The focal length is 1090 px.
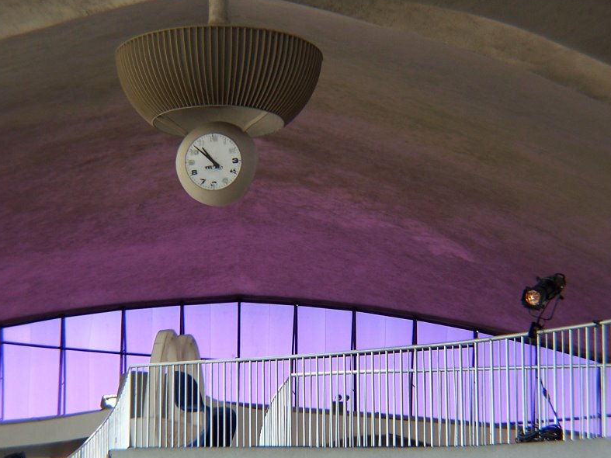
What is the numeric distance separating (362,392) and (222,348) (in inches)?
230

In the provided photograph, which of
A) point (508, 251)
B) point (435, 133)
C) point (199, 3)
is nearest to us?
point (199, 3)

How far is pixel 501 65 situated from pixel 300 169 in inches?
321

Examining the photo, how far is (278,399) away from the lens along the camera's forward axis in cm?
1564

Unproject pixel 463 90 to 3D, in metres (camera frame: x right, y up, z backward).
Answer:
(2.49, 2.18, -17.17)

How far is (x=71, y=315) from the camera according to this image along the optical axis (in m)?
30.2

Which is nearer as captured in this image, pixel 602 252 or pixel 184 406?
pixel 184 406

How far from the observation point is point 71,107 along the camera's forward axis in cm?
1930

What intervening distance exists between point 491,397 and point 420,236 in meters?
12.3

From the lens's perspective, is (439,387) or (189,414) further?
(189,414)

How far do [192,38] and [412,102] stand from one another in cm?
651

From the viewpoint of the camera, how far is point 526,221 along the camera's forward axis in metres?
21.9

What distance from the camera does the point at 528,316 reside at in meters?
26.8

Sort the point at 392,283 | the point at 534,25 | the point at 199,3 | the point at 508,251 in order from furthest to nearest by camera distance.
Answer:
the point at 392,283 > the point at 508,251 > the point at 199,3 > the point at 534,25

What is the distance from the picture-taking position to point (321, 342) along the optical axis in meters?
30.7

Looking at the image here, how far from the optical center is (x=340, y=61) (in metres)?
17.7

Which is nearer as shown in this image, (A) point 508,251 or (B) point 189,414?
(B) point 189,414

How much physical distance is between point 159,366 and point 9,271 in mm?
10718

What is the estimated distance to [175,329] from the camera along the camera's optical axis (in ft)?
100

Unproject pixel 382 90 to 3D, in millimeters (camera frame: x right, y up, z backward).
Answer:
(1284, 2315, -18200)

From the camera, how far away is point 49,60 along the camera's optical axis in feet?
55.4

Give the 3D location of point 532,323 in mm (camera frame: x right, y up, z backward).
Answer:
(2929, -1215, -14051)

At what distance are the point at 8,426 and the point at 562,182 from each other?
15.4m
